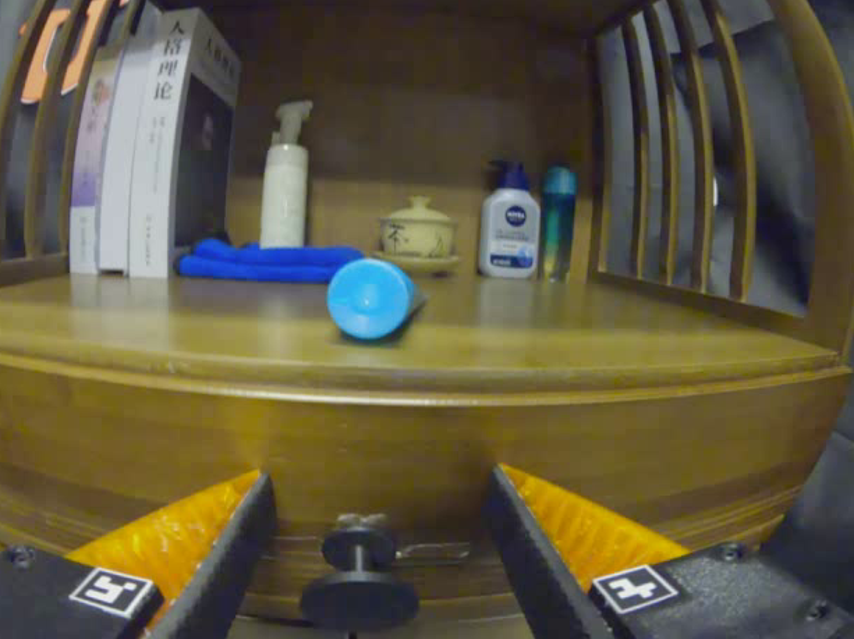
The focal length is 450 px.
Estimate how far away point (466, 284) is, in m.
0.376
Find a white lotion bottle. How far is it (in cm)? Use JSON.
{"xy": [510, 223], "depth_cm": 44.6}
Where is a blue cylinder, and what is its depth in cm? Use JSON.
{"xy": [371, 298], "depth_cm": 16.5}
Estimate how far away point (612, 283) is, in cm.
43.9
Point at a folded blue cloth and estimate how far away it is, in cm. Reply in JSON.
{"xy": [266, 261], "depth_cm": 34.0}
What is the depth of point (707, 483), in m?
0.149
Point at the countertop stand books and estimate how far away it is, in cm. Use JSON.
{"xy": [160, 156], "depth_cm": 30.1}
